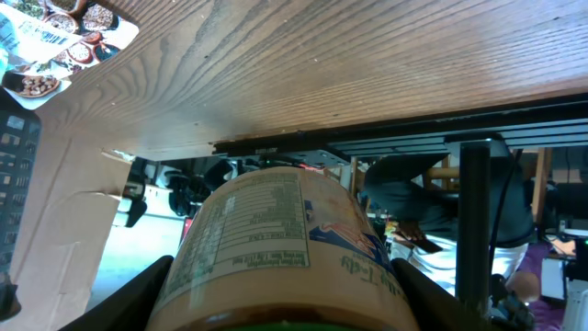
Along the optical axis, pixel column 424, row 149 is offset behind pixel column 346, row 90 by 0.062 metres.
The camera is separated from pixel column 95, row 257 by 0.750 metres.
Taking depth into account, pixel column 424, row 149 and pixel column 346, row 90 are 0.123 metres apart.
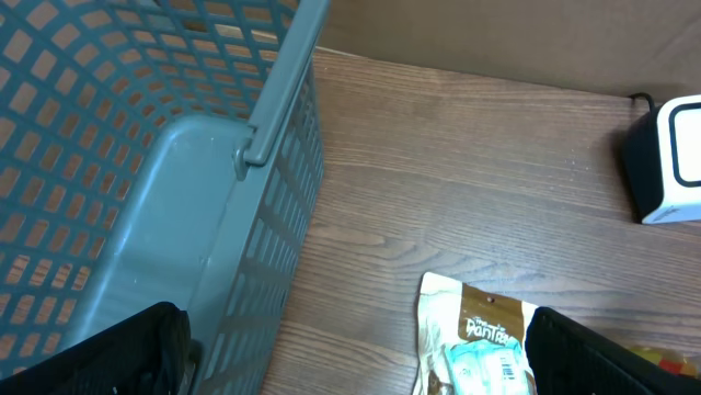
Along the optical axis, pixel column 635, row 303 is offset behind pixel column 104, row 363 by 0.320 metres.
The camera is separated from pixel column 621, row 165 by 0.438 metres.
Taking depth into account, pixel column 392, row 292 and pixel column 621, row 165 are 0.326 metres apart.
